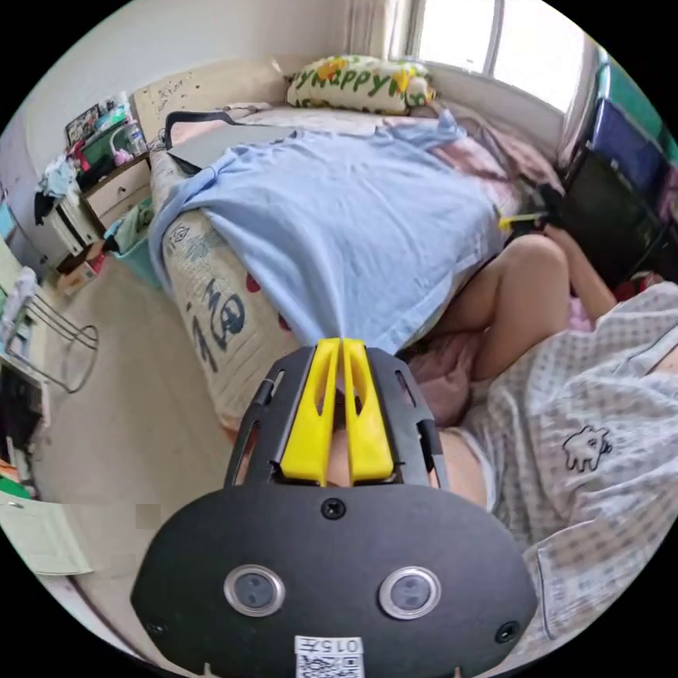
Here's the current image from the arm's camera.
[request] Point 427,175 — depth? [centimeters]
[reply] 34.7 centimeters
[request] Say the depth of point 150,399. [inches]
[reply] 22.5 inches
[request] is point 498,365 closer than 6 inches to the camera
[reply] No
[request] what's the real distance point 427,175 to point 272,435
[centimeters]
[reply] 49.4 centimeters
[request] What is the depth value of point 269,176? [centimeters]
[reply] 31.0 centimeters
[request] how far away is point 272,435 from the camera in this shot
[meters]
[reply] 0.070 meters
